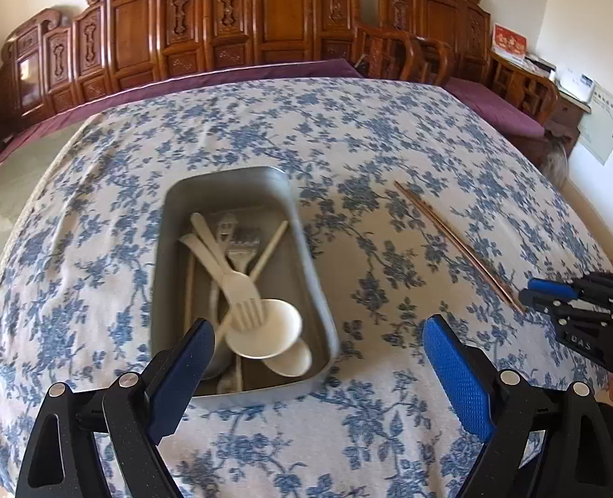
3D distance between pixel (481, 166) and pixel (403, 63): 616 mm
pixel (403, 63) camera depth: 778 mm
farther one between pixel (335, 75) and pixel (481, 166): pixel (335, 75)
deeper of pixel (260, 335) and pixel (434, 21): pixel (434, 21)
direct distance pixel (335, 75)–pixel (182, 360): 1128 mm
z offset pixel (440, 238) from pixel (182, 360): 211 mm
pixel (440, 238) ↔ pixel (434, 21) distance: 1421 mm
